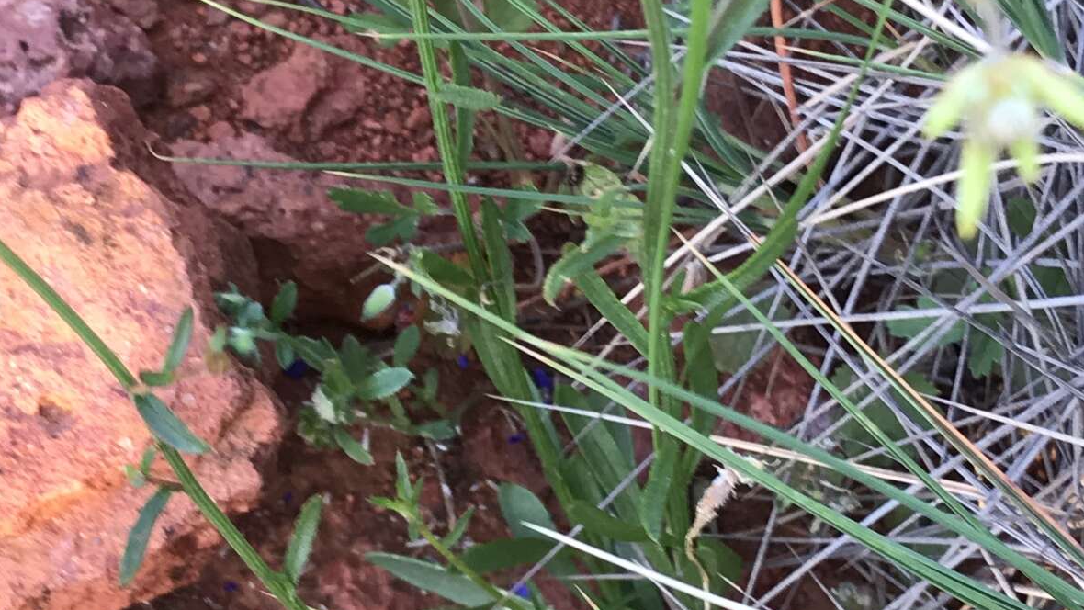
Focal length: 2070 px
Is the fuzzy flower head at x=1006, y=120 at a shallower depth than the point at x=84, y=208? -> yes
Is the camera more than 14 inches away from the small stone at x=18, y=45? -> yes
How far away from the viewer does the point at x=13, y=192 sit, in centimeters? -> I'd estimate 43.1 centimeters.
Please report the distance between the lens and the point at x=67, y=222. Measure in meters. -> Looks like 0.429 meters.
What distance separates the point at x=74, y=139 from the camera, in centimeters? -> Depth: 43.6 centimeters.
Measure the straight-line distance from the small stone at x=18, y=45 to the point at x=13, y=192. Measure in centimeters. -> Just about 5.0 centimeters.
